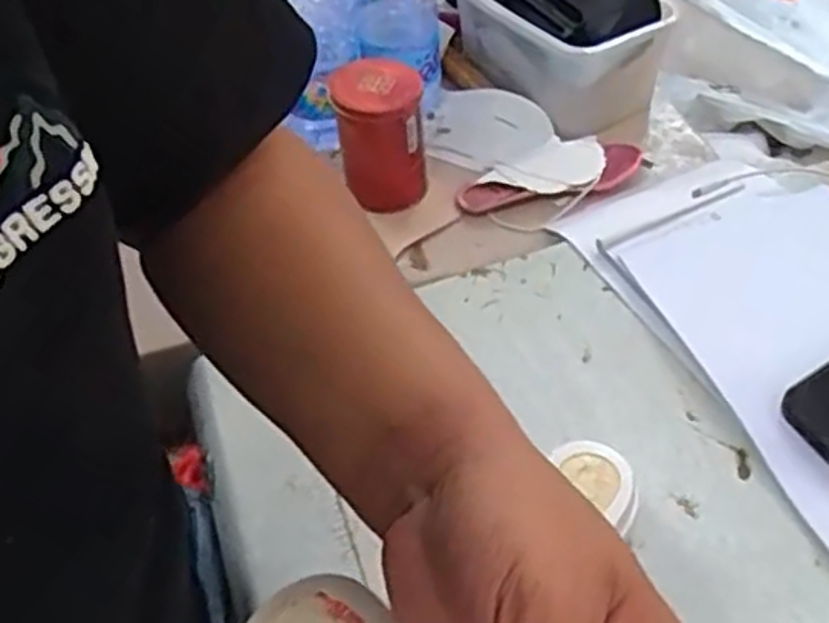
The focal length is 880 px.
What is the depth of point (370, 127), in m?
0.654
